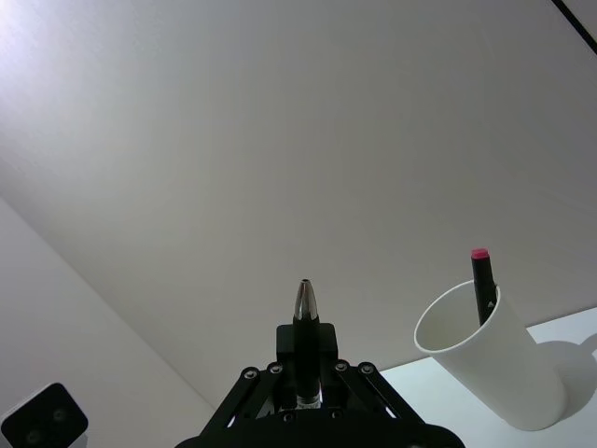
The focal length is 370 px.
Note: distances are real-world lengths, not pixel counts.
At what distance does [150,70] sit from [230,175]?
0.165m

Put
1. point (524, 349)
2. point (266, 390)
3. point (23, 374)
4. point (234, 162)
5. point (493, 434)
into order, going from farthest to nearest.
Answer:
point (23, 374) > point (234, 162) > point (493, 434) > point (524, 349) > point (266, 390)

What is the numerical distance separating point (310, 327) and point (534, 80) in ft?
0.934

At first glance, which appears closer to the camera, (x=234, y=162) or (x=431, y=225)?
(x=431, y=225)

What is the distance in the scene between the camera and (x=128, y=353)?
0.736 metres

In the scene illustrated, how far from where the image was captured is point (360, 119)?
0.385 metres

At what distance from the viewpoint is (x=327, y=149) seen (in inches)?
16.57

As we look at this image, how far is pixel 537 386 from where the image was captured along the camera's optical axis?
11.81 inches

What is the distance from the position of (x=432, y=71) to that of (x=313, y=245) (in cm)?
26.2

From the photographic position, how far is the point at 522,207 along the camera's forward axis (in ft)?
1.153

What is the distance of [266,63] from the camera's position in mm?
395

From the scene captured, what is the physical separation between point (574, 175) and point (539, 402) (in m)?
0.196

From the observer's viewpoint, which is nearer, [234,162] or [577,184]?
[577,184]

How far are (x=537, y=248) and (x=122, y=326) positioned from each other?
2.415ft

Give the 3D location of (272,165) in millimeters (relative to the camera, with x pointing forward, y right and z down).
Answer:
(467, -31, -74)

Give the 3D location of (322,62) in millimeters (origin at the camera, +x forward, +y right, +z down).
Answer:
(371, 25, -165)

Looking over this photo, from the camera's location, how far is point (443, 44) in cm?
31.5

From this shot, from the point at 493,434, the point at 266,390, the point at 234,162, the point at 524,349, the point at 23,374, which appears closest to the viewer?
the point at 266,390

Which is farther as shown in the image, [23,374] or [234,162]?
[23,374]

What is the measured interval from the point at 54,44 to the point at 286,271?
45.7 cm

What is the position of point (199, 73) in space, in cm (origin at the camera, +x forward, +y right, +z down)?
(43.6, -11.7, -18.0)

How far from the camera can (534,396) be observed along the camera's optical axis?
300 millimetres

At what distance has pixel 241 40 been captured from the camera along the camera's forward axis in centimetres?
39.3
